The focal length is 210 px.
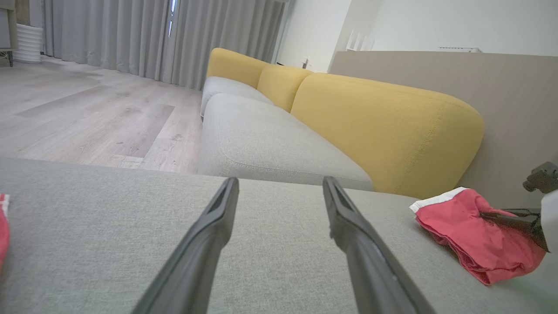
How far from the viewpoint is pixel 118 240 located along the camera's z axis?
195 millimetres

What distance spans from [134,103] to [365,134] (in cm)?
186.9

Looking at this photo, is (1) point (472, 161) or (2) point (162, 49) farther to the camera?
(2) point (162, 49)

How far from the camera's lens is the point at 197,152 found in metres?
1.27

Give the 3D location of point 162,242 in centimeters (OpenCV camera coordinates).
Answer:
(-11.4, 7.4, 20.7)

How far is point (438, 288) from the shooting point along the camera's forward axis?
0.26 metres

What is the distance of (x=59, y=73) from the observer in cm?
195.4

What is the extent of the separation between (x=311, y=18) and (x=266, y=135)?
210.8cm

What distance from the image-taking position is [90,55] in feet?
8.63

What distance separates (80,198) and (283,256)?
239 mm

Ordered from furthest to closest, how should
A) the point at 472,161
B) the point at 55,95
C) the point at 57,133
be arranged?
the point at 55,95, the point at 57,133, the point at 472,161

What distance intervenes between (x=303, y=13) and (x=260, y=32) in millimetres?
937

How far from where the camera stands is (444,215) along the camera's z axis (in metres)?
0.36

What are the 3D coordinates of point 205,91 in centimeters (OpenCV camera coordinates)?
(-61.6, -63.4, 178.2)

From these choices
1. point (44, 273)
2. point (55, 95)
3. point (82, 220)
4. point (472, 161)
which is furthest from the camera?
point (55, 95)

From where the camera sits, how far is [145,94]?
2.15 m

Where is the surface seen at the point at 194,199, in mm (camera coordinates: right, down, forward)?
(-114, 45, 287)

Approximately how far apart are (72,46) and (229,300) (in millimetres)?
3812

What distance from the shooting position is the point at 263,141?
671mm

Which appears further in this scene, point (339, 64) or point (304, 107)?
point (339, 64)

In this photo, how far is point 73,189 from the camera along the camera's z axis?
9.72 inches

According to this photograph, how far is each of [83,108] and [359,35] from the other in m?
2.07

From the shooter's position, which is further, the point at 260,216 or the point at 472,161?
the point at 472,161
